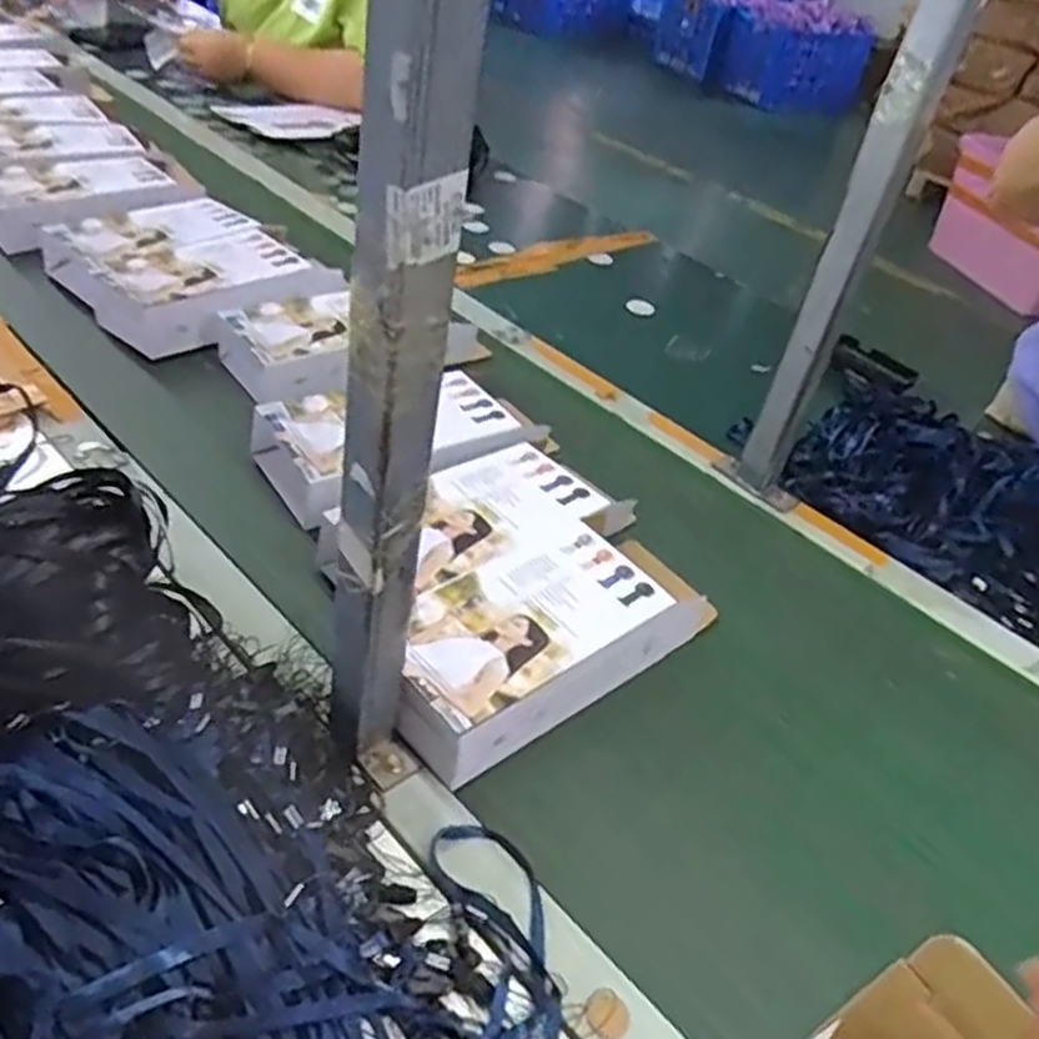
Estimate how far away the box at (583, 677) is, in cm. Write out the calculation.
Edge pixels: (413, 749), (680, 577)
Real span ≈ 20.7 cm
Span in the image = √((680 − 413)² + (749 − 577)²) = 318 px
Focal length ≈ 880 px
Depth = focal length × real span ÷ span in the image = 880 × 20.7 ÷ 318 = 57.3 cm
